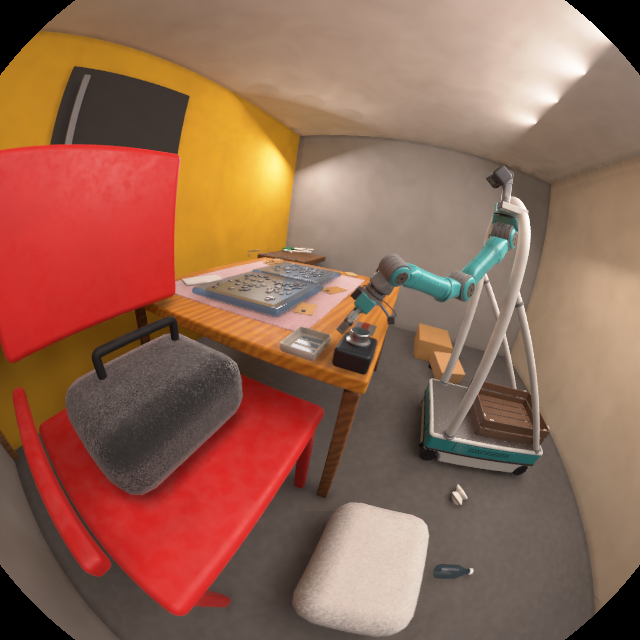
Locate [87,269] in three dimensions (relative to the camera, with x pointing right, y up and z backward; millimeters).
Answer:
(-722, 157, -497)

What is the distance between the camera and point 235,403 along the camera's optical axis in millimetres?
640

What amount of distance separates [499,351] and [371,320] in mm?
2691

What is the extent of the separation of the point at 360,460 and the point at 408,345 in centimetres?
166.6

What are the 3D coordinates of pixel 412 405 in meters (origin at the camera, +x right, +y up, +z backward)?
(0.683, -0.631, -1.629)

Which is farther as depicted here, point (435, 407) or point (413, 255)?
point (413, 255)

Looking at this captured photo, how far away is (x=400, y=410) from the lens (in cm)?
157.2

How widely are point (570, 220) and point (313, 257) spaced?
3.031 m

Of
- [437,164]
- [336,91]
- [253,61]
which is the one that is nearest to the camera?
[253,61]

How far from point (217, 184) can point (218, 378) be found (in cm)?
188.5

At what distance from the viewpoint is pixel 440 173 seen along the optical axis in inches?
86.98

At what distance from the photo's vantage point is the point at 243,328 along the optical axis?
77.8 centimetres

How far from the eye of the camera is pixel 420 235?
255.4 centimetres

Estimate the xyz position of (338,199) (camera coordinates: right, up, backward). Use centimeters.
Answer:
(23.0, 149.7, -276.0)

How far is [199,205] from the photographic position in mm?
1667

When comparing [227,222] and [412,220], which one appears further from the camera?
[412,220]

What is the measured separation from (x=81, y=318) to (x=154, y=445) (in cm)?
51.4

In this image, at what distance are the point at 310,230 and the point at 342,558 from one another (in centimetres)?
318.1

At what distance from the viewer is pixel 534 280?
213.1cm

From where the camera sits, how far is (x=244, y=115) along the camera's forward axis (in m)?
1.654

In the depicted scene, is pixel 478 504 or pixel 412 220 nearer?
pixel 478 504

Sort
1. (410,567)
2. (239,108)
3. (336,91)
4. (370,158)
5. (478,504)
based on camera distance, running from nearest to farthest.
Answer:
(410,567) < (478,504) < (336,91) < (239,108) < (370,158)

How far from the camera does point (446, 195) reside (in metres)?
2.277
